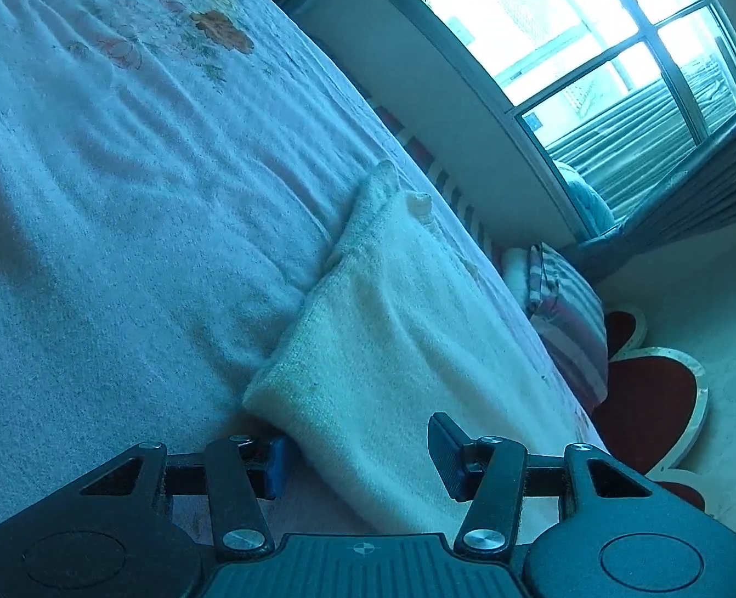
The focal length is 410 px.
Camera-to-pixel [437, 96] range?
A. 1053.4 centimeters
B. 171.3 centimeters
C. 575.0 centimeters
D. 313.8 centimeters
B.
Camera-to-pixel [29, 289] range?
A. 31.7 centimeters
B. 59.4 centimeters
C. 9.0 centimeters
D. 16.9 centimeters
C.
Camera-to-pixel [538, 388] range?
A. 49.9 centimeters
B. 24.2 centimeters
C. 71.6 centimeters
D. 34.8 centimeters
D.
Camera-to-pixel [330, 367] range?
A. 28.1 centimeters
B. 15.8 centimeters
C. 50.1 centimeters
B.
Camera-to-pixel [46, 117] range?
A. 5.7 centimeters
B. 11.4 centimeters
C. 8.0 centimeters
B.
Camera-to-pixel [266, 82] range?
A. 26.7 centimeters
B. 14.6 centimeters
C. 49.1 centimeters
A.
What's the camera depth reading for pixel [552, 220]?
A. 89.4 centimeters
B. 189.4 centimeters
C. 850.5 centimeters
D. 401.4 centimeters
B.
